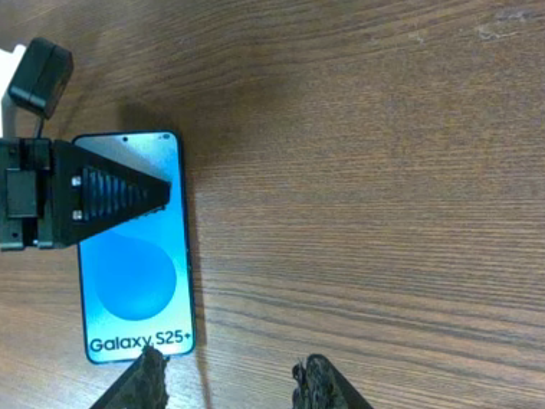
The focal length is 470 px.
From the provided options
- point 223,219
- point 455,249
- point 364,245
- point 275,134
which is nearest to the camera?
point 455,249

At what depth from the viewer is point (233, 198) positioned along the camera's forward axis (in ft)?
1.021

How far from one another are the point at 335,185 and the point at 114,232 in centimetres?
15.5

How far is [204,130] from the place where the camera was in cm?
32.3

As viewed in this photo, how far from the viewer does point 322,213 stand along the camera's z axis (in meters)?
0.278

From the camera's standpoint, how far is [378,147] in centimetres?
26.1

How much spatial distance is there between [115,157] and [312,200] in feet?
0.471

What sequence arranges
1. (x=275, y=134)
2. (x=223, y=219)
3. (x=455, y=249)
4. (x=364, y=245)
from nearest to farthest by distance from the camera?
(x=455, y=249)
(x=364, y=245)
(x=275, y=134)
(x=223, y=219)

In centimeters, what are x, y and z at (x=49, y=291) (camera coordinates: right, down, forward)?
(-20.7, 8.1, 41.8)

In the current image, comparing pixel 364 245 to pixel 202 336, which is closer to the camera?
pixel 364 245

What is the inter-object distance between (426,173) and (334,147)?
0.177ft

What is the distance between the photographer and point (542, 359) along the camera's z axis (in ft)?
0.730

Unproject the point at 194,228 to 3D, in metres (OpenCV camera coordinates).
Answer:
(-0.055, 0.017, 0.328)

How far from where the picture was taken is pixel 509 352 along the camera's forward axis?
22.9cm

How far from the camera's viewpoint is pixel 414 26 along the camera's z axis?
0.822 ft

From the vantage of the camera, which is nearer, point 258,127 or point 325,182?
point 325,182

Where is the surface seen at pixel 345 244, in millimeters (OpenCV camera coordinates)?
(41, 23, 271)

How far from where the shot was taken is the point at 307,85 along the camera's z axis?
0.283 metres

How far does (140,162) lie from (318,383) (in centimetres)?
26.7

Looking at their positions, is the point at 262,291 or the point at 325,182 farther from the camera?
the point at 262,291

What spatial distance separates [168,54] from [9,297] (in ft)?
0.998

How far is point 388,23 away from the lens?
0.843 feet

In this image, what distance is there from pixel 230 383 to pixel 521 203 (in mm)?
207
